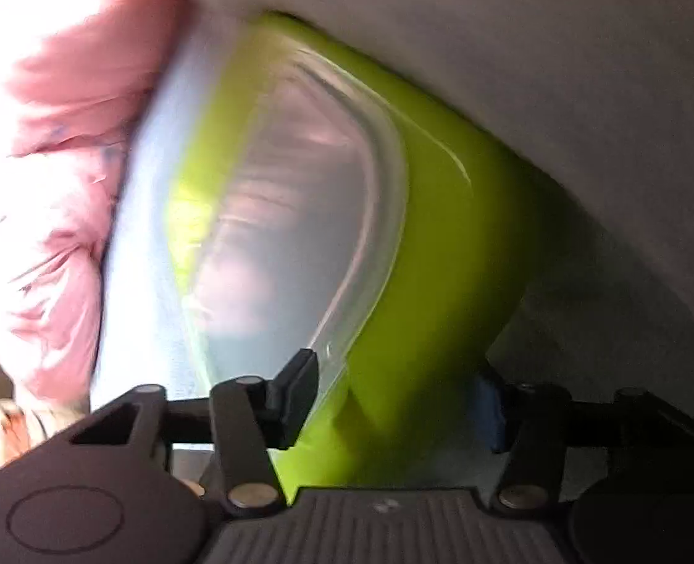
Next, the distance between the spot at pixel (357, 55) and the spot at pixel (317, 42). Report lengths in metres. Roughly 0.029 m in a straight line.
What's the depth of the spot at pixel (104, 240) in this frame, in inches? Somewhere near 32.4 in.
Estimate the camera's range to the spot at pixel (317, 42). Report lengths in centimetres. I'd estimate 19.5 cm.
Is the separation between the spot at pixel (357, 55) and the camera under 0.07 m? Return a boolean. false
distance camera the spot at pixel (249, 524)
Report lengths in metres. Looks like 0.055 m.
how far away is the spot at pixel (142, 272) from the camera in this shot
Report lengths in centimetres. Roughly 53.6 cm.
